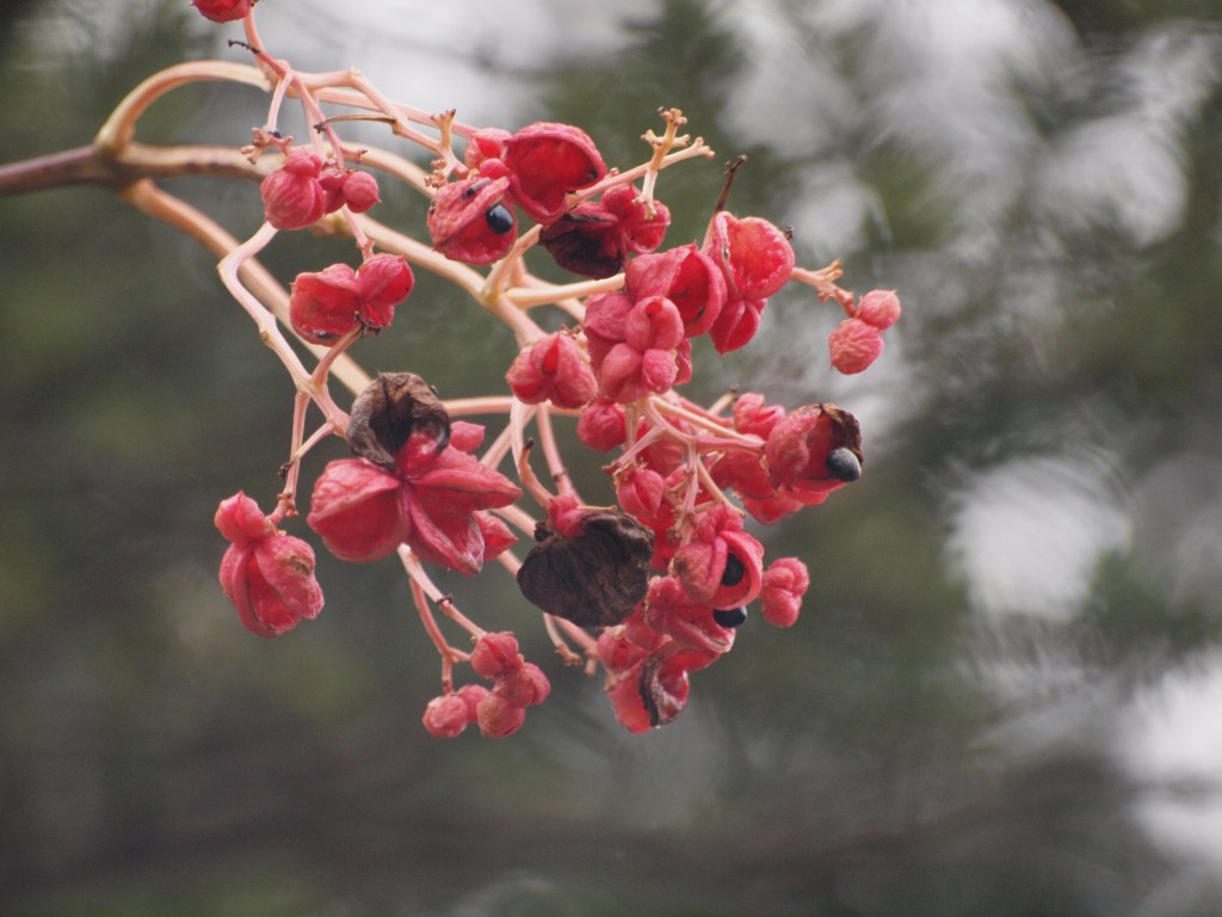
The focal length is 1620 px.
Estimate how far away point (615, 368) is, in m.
0.165
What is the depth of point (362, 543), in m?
0.161
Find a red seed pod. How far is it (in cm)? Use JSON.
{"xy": [746, 274], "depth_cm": 18.0}
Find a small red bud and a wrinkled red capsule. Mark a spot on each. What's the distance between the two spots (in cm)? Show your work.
Small red bud: at (295, 192), depth ≈ 16.7 cm
Wrinkled red capsule: at (265, 570), depth ≈ 16.9 cm
Gap in the image plane ≈ 3.9 cm
Depth gap = 16.9 - 16.7 = 0.2 cm
Total distance = sqrt(gap in the image plane^2 + depth gap^2) = sqrt(3.9^2 + 0.2^2) = 3.9 cm
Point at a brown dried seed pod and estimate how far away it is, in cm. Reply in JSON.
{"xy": [590, 570], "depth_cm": 16.9}
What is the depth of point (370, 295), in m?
0.168
